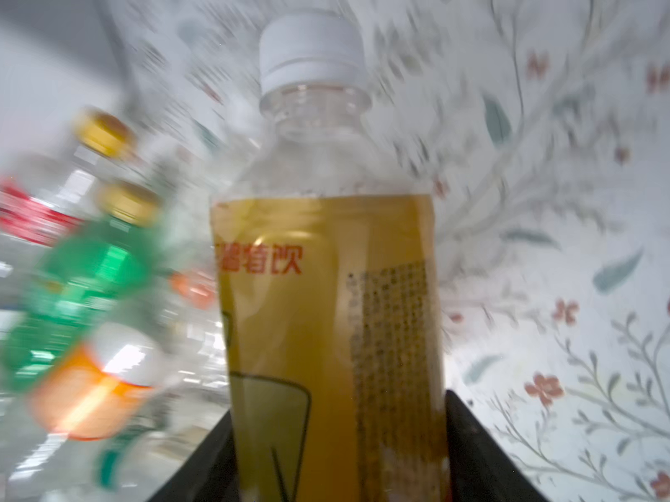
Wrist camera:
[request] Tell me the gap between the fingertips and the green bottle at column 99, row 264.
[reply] My estimate: 7.9 in.
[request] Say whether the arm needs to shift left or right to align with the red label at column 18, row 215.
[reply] From what I can see, left.
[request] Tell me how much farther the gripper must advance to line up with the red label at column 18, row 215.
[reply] That'd be 4.7 in.
